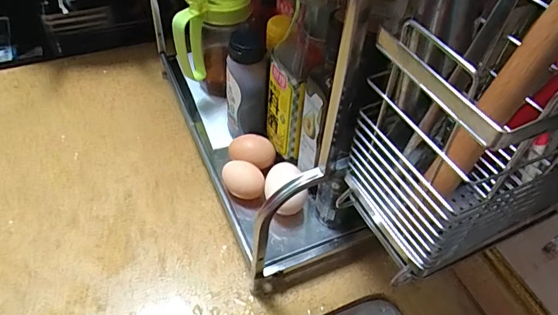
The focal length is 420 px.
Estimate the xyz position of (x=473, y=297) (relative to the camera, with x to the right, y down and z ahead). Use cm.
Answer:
(21.1, 15.2, 45.1)

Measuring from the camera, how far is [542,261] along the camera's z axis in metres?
0.384

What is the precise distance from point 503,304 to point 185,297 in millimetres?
324

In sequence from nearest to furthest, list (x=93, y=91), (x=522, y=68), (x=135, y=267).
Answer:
1. (x=522, y=68)
2. (x=135, y=267)
3. (x=93, y=91)

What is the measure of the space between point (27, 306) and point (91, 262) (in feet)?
0.230

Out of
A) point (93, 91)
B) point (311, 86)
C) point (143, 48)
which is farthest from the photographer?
point (143, 48)

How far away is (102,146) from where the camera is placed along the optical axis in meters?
0.568

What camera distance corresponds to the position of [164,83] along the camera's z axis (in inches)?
26.04

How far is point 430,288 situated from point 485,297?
54mm

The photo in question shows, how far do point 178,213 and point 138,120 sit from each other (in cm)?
17.3

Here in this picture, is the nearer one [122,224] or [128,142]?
[122,224]

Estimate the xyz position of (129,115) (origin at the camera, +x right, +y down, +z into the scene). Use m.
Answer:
(-0.217, -0.062, 0.607)

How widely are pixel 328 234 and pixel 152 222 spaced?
0.682 feet

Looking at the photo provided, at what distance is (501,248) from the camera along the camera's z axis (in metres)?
0.413

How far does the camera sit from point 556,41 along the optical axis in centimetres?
19.0

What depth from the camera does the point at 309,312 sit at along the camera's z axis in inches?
17.03

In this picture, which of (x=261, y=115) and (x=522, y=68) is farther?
(x=261, y=115)

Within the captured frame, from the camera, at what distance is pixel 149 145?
57.1 centimetres

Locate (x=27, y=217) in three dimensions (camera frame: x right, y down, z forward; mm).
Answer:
(-296, 70, 491)

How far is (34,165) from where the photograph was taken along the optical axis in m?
0.546

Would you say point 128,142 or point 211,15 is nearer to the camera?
point 211,15

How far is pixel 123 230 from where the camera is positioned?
0.485 meters

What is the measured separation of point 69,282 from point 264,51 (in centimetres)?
32.4
